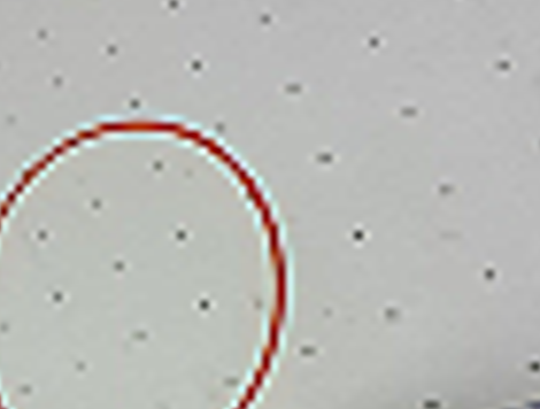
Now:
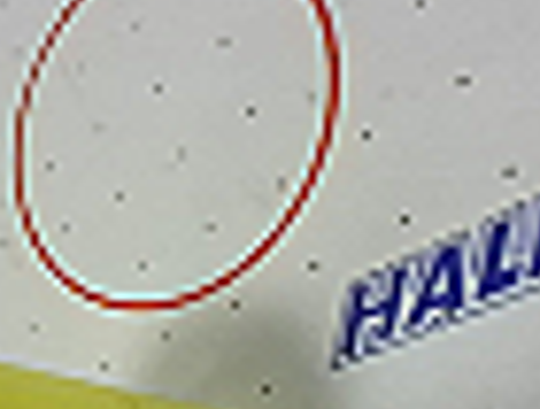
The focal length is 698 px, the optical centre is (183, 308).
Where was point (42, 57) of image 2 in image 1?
[3, 213]
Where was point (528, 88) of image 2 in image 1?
[448, 332]
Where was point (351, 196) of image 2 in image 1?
[293, 403]
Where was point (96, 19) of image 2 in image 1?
[58, 189]
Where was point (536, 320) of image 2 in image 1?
out of view
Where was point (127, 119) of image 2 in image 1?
[85, 291]
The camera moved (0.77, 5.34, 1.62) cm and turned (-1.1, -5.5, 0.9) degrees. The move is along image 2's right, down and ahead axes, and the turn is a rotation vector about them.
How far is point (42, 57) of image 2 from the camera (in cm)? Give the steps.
Same point in image 1: (3, 213)
Lens distortion: small
Corrected for the turn = (3, 213) rotated by (1.1, 5.5, -0.9) degrees = (71, 204)
Disparity in y = 204 - 57 = 147 px
Pixels from centre = 204 - 308 = -104 px
Depth = (focal length * move down - pixels from centre * move ahead) / disparity = (698 * 5.34 - (-104) * 1.62) / 147 = (3727.32 - (-168.48)) / 147 = 3895.8 / 147 = 26.5 cm
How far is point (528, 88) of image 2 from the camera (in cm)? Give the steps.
Same point in image 1: (448, 332)
Lens distortion: small
Corrected for the turn = (448, 332) rotated by (1.1, 5.5, -0.9) degrees = (528, 314)
Disparity in y = 314 - 88 = 226 px
Pixels from centre = 314 - 308 = 6 px
Depth = (focal length * move down - pixels from centre * move ahead) / disparity = (698 * 5.34 - 6 * 1.62) / 226 = (3727.32 - 9.72) / 226 = 3717.6 / 226 = 16.4 cm
